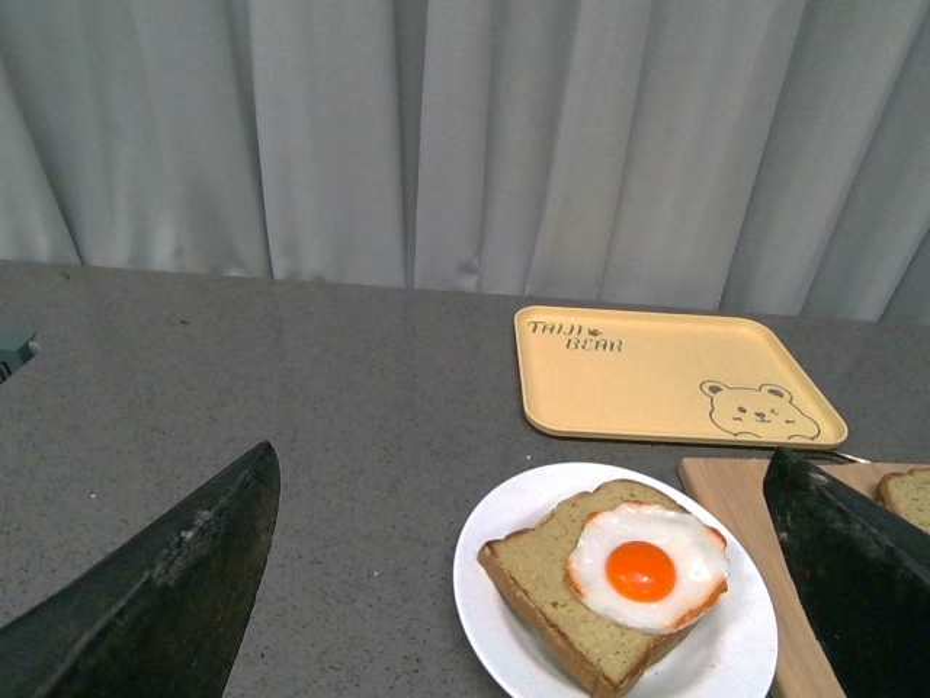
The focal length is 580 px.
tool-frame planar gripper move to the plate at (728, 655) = 5.8 in right, 9.9 in down
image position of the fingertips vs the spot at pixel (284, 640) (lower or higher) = higher
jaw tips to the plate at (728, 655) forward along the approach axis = 5.0 in
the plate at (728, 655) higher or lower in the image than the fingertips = lower
